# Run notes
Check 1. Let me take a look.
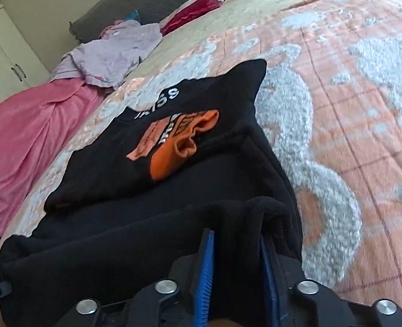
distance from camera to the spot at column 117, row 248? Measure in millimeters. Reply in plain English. Depth: 152 millimetres.
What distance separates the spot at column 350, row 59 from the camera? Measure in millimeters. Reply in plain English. Maybe 247 millimetres.
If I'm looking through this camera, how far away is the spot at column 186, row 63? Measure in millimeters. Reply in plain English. Approximately 608 millimetres.
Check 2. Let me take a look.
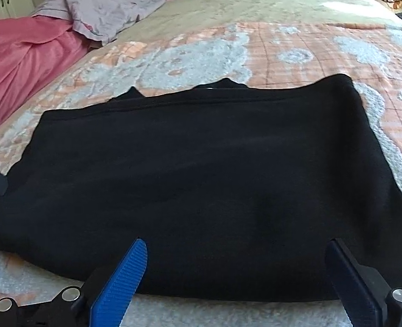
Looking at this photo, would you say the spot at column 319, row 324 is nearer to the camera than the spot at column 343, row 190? yes
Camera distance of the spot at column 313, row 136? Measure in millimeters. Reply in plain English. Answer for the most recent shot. Somewhere near 214 millimetres.
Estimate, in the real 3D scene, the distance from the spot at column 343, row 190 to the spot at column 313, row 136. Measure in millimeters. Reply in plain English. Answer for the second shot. They're about 66 millimetres apart.
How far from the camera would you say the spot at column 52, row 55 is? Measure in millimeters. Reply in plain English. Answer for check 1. Around 2493 millimetres.
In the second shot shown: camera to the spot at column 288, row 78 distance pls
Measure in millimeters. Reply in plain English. Roughly 334 millimetres from the viewpoint.
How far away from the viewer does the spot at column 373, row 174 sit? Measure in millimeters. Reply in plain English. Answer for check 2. 159 millimetres.
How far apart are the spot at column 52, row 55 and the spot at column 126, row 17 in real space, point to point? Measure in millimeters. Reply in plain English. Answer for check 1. My estimate is 1177 millimetres.
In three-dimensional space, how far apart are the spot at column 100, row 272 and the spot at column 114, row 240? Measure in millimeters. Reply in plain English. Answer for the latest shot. I get 96 millimetres.
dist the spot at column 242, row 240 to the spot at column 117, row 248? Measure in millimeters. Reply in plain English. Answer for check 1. Best guess: 84 millimetres.
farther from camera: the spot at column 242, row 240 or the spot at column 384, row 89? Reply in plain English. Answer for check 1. The spot at column 384, row 89 is further.
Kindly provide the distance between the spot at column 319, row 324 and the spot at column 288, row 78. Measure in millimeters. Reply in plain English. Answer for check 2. I get 307 millimetres.
